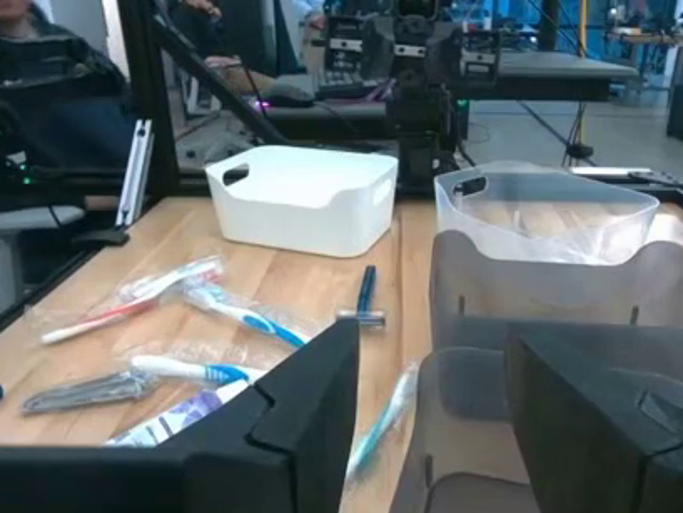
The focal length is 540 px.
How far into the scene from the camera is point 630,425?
0.061 meters

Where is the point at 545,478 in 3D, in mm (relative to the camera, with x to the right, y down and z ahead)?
(32, 34, 82)

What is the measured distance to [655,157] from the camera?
358.6 centimetres

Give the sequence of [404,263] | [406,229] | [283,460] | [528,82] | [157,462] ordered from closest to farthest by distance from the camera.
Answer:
[157,462] < [283,460] < [404,263] < [406,229] < [528,82]

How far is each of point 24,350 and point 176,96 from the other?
435mm

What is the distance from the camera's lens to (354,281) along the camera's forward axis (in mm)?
533

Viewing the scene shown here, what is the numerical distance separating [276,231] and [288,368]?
1.718ft

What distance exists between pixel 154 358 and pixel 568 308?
33.0 centimetres

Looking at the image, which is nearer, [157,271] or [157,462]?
[157,462]

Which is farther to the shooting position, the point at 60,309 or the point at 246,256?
the point at 246,256

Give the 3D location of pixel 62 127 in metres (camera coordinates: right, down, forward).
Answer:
(-0.408, -0.190, 0.832)

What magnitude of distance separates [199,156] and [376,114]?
1.244 feet

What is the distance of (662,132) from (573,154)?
371.9 centimetres

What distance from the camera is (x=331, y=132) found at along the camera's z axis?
1.031m

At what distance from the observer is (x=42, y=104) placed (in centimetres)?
80.7

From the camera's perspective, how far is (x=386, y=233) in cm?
64.4

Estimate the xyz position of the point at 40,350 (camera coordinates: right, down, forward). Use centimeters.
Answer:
(-23.3, 7.3, 44.5)

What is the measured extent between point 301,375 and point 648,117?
5.576m

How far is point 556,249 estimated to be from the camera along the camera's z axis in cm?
56.9

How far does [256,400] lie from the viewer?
0.072 metres

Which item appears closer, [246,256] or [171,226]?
[246,256]

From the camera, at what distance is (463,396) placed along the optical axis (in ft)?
1.140

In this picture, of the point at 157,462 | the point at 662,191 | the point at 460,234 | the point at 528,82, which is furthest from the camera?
the point at 528,82
